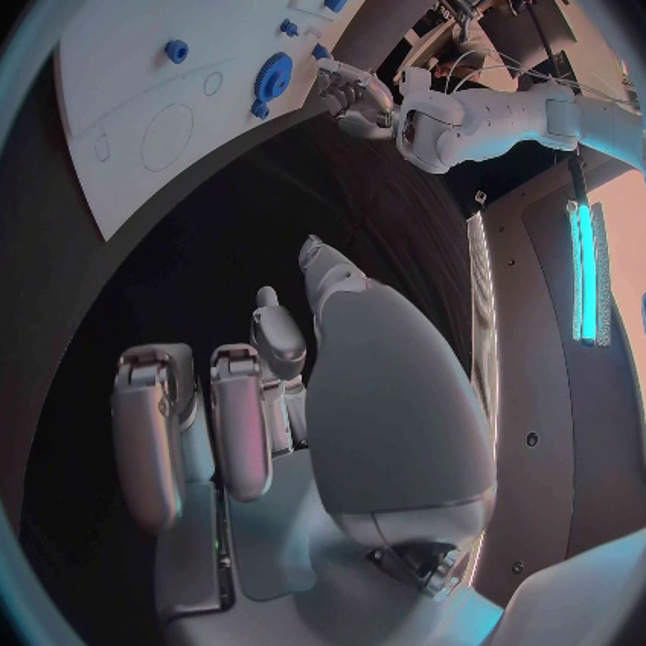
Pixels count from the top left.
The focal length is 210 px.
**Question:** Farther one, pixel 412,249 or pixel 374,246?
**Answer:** pixel 412,249

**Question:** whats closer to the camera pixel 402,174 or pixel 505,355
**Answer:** pixel 505,355

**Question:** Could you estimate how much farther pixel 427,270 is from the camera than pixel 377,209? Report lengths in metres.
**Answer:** about 0.23 meters

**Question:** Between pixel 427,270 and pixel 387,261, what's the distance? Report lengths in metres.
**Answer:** about 0.49 meters

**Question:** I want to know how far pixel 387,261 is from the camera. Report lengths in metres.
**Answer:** about 1.14 meters

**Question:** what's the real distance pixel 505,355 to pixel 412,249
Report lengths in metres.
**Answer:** about 1.02 meters

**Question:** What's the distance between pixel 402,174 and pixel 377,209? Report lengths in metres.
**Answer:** about 0.71 meters

